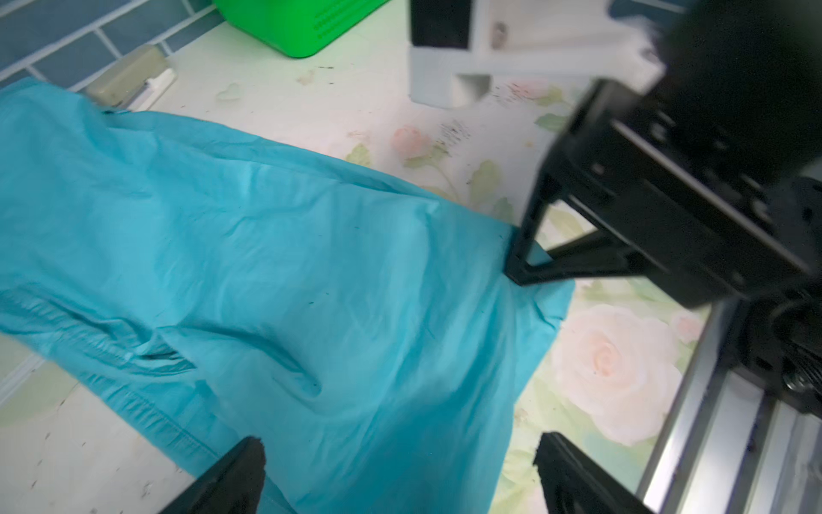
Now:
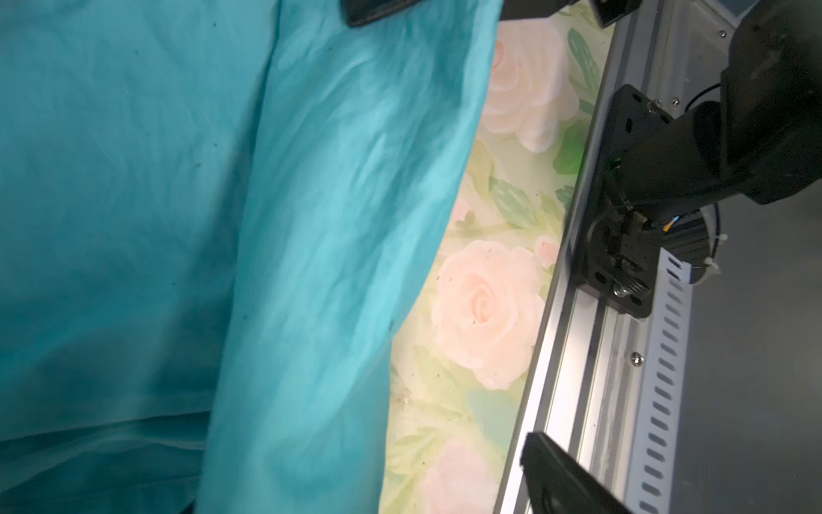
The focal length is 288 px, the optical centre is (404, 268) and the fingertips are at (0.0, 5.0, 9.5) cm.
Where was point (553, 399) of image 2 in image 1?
[691, 480]
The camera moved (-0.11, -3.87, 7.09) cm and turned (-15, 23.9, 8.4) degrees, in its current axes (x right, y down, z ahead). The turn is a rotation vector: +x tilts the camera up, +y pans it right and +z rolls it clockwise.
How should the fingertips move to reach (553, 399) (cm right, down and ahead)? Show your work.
Match in image 1: (691, 480)
Lens distortion: small
With the camera's turn undone = (691, 480) rotated by (15, -23.9, -8.4) degrees = (511, 325)
Parallax in y = 325 - 399 = -74 px
Pixels from centre = 325 - 268 = 57 px
Depth = (focal length × move down - pixels from centre × move ahead) / parallax = (288 × (-3.87) - 57 × 7.09) / (-74) = (-1114.56 - 404.13) / (-74) = -1518.69 / (-74) = 20.5 cm
Right of the camera ≈ 10.7 cm
Down from the camera ≈ 8.7 cm
From the fingertips = (right, down, depth) - fingertips = (10.7, 8.7, 20.5) - (0.0, 5.0, 9.5) = (10.7, 3.7, 11.0) cm
Between the fingers? no
